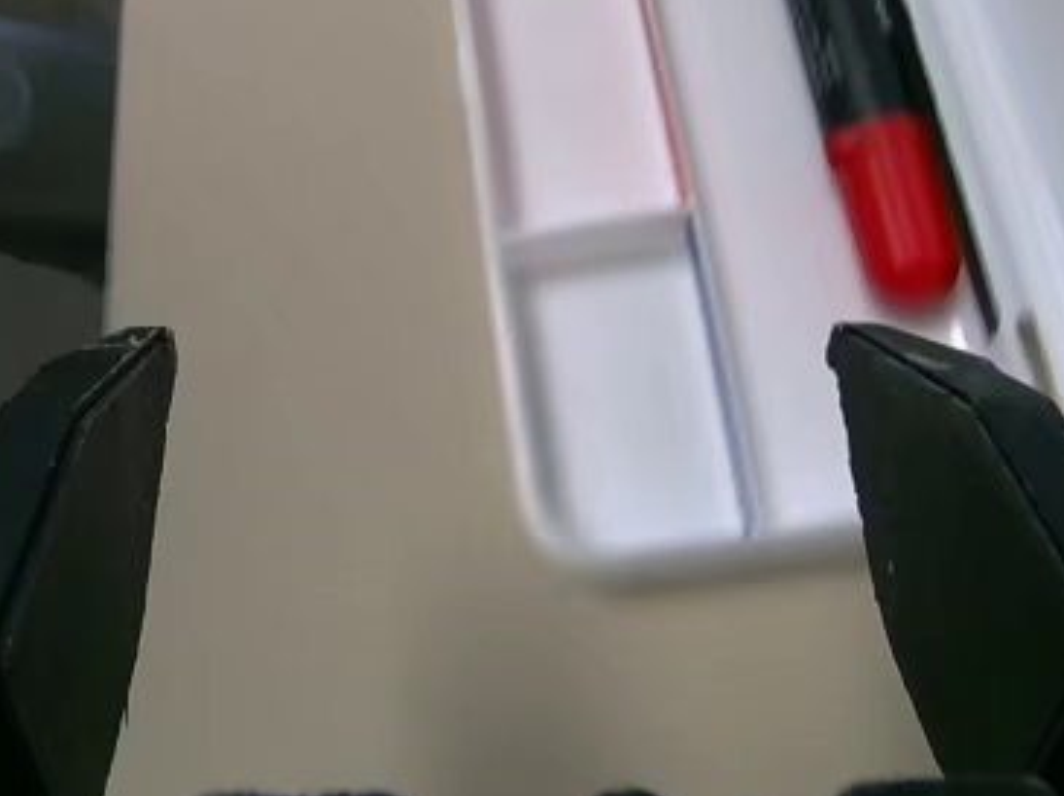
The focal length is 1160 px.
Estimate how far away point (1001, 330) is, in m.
0.192
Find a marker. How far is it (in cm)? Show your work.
Position in the image: (849, 13)
Edge pixels: (800, 39), (902, 11)
Size in pixels = sqrt((902 - 800)^2 + (39 - 11)^2) = 106 px
True size ≈ 1.9 cm
Depth = focal length * true size / size in pixels = 1160 * 1.9 / 106 = 20.8 cm
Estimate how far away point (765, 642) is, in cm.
19.2
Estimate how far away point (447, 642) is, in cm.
20.0
